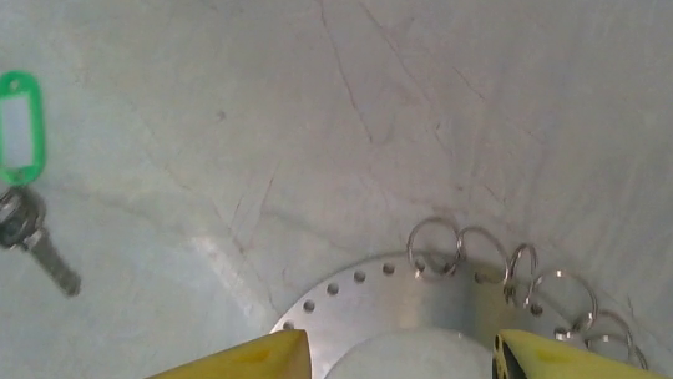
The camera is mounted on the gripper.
Operator: Sliding a ruler held flat across the picture from its bottom edge upward, which of the key located at <23, 231> or the green tag located at <20, 94> does the ruler reach first?
Robot: the key
Operator: Would you disagree or agree that, from the camera's view, the green tag located at <20, 94> is not on the gripper's right?
Robot: agree
Operator: Which side of the gripper, right or left, faces toward the key located at <23, 231> in the camera image?
Robot: left
Operator: Swinging the camera to the left, is the key located at <23, 231> lost from view earlier or later than the middle of the current shot?
Robot: later
